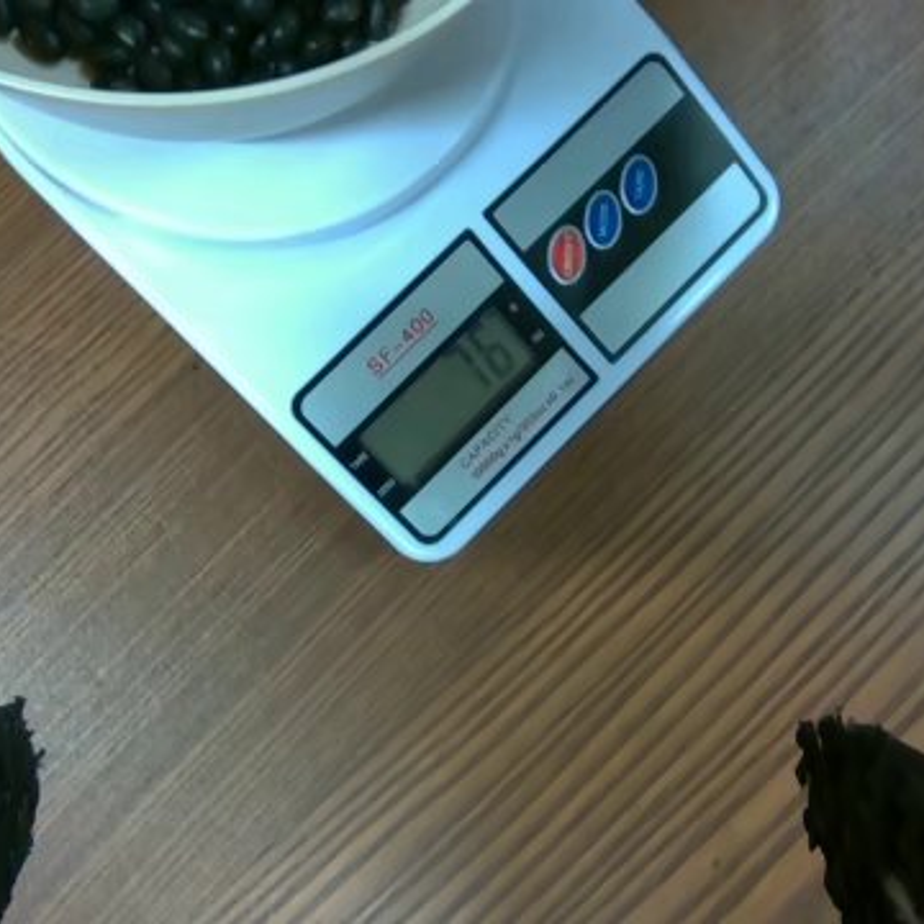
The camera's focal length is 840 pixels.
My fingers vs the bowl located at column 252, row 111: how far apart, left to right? 3.1 cm to the left
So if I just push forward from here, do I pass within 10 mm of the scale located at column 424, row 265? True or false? false
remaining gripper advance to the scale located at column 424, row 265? 15.0 cm
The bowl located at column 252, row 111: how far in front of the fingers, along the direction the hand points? 8.3 cm
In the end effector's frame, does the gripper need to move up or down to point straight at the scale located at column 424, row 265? up
